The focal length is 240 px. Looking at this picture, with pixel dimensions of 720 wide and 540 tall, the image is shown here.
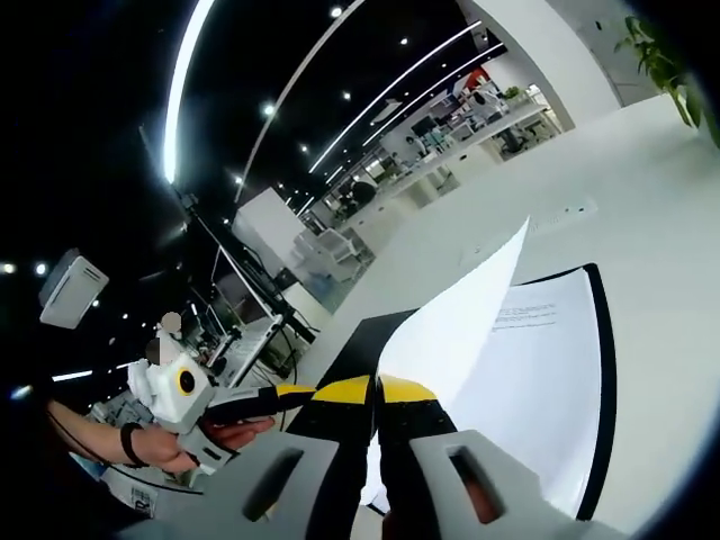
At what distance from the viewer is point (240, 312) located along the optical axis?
73.8 centimetres

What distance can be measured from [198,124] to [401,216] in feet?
9.54

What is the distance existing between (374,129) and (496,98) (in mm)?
3011

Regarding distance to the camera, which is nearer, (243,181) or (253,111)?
(253,111)

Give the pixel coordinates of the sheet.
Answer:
(461,316)

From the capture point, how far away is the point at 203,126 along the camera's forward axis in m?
2.06

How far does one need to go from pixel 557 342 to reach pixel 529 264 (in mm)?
158

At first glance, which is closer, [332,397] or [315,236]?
[332,397]

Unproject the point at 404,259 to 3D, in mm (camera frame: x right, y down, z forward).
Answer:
(104, -47, 696)

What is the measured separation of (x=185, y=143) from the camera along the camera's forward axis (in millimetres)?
2069

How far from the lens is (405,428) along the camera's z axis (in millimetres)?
66

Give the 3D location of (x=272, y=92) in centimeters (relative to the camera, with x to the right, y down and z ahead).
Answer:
(-129.5, -245.2, 229.9)

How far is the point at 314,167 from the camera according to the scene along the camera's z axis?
5115 millimetres

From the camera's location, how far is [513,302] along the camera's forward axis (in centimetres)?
25.9

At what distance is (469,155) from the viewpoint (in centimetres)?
189.0

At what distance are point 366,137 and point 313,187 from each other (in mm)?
1759

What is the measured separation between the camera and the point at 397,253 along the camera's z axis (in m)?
0.79
